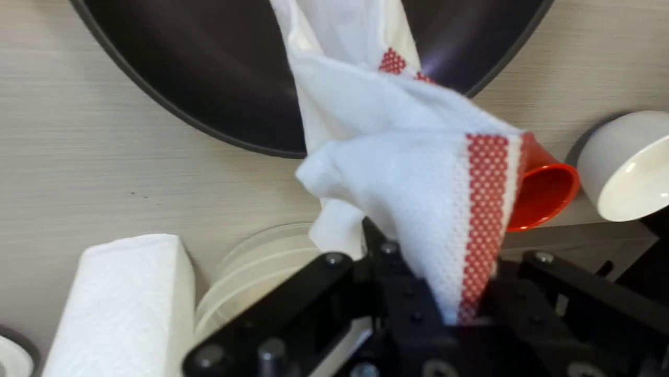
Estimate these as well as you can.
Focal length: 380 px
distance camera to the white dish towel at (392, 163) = 116 millimeters.
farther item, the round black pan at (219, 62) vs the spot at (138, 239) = The spot at (138, 239).
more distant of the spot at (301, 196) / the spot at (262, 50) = The spot at (301, 196).
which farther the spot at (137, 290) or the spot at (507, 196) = The spot at (137, 290).
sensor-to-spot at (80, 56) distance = 286 millimeters.
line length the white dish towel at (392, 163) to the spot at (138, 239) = 380 millimeters.
